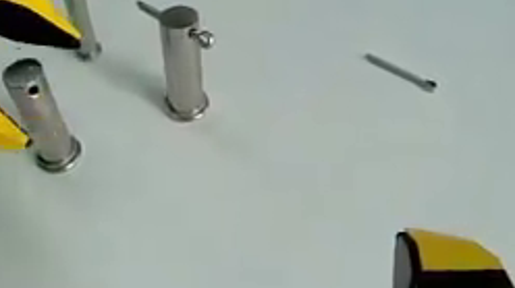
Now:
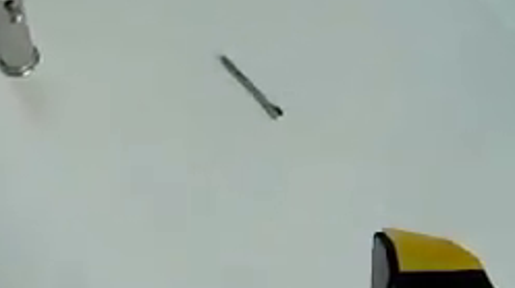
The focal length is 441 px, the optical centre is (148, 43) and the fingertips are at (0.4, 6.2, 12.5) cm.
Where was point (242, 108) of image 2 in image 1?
[405, 92]
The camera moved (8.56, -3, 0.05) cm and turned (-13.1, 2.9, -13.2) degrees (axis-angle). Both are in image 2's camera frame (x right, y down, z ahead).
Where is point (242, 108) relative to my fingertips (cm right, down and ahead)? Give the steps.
Same point in image 1: (405, 92)
Lens distortion: too large to triangulate
Estimated depth ≈ 25.0 cm
Right of the camera = (x − centre x) × depth ÷ focal length = (242 − 148) × 25.0 ÷ 441 = 5.3 cm
Down from the camera = (y − centre y) × depth ÷ focal length = (108 − 43) × 25.0 ÷ 441 = 3.7 cm
Offset = (right, down, depth) − fingertips = (5.3, 3.7, 25.0) − (0.4, 6.2, 12.5) = (4.9, -2.5, 12.5) cm
Would closing now pinch that exact spot? no
